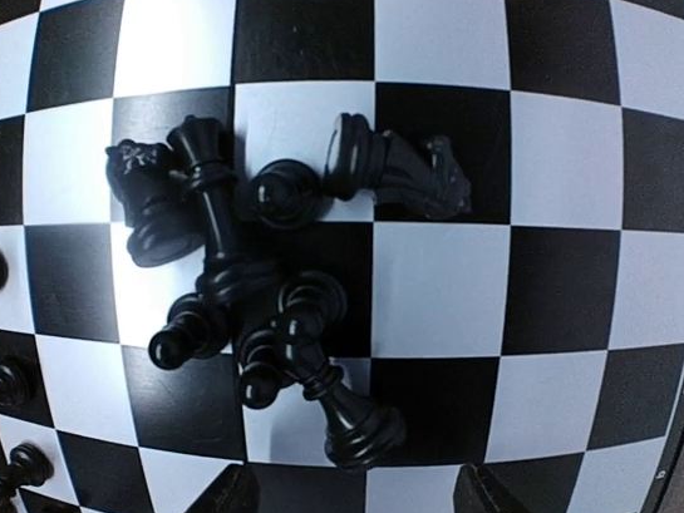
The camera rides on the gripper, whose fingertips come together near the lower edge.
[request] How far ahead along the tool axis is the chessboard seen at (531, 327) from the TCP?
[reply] Approximately 0.019m
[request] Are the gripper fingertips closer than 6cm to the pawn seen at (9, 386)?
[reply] Nope
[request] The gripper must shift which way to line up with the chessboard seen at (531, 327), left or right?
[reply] Right
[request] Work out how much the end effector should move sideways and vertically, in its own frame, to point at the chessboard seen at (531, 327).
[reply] Right by 0.042m / up by 0.033m
